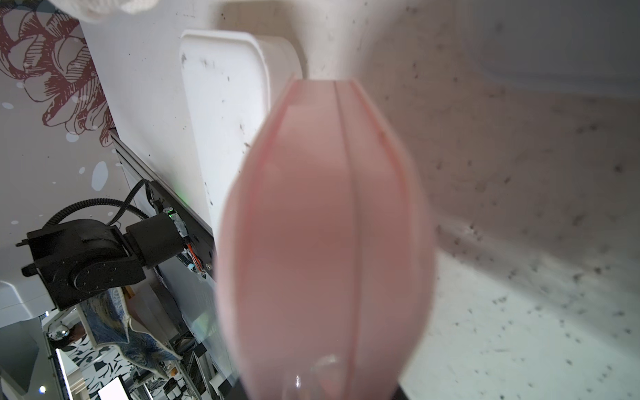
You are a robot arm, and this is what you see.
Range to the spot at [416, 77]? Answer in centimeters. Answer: Looks like 9.0 cm.
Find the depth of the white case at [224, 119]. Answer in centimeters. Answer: About 13.1 cm.
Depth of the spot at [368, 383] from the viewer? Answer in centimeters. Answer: It's 6.4 cm away.
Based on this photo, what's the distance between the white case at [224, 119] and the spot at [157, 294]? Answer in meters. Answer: 0.735 m
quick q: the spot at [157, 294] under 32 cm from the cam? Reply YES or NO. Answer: NO
